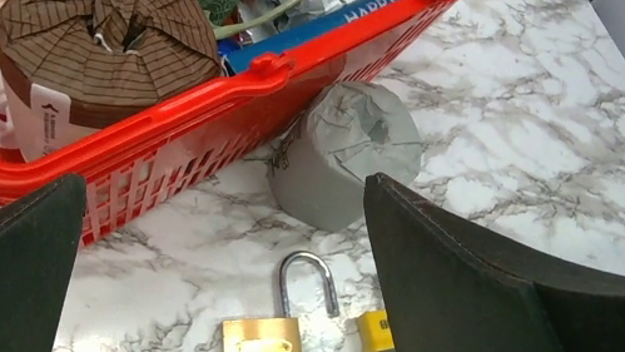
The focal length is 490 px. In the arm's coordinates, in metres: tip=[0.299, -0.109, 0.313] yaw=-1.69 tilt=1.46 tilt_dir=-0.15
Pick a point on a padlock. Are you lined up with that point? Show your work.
Padlock: at (262, 348)
Going straight down, the gripper lands at: (141, 343)
Gap right in the picture ≈ 0.096 m
Gap up in the picture ≈ -0.003 m
Picture right, in the arm's axes = (cos(yaw), sin(yaw)) = (cos(-1.69), sin(-1.69)) = (-0.119, -0.993)
Picture up, in the arm's axes = (-sin(yaw), cos(yaw)) = (0.993, -0.119)
Move = gap right × picture right + gap up × picture up = 0.096 × (-0.119, -0.993) + (-0.003) × (0.993, -0.119) = (-0.014, -0.095) m
New position = tip + move = (0.299, -0.109) + (-0.014, -0.095) = (0.285, -0.204) m
Length of the move = √((-0.014)² + (-0.095)²) = 0.096 m
Lined up (within 0.02 m)? 0.096 ≥ 0.02, so no
